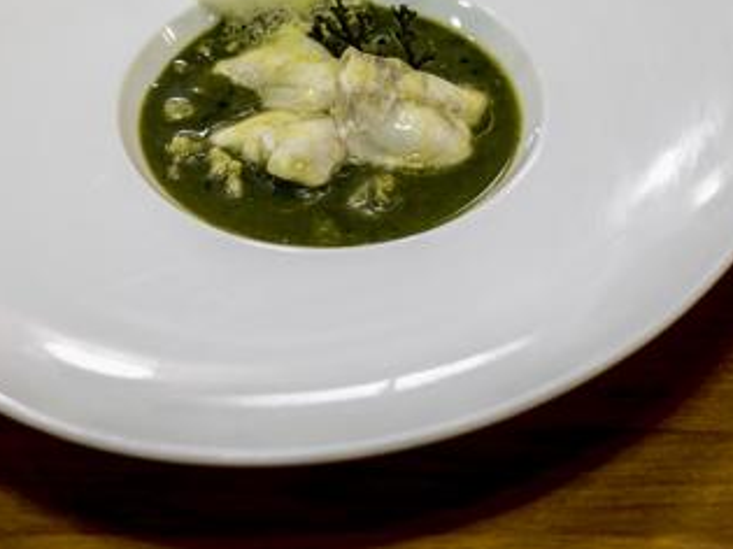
- the poached fish piece at (403, 115) width, estimated: 29 millimeters
- the poached fish piece at (403, 115) depth estimate: 604 millimeters
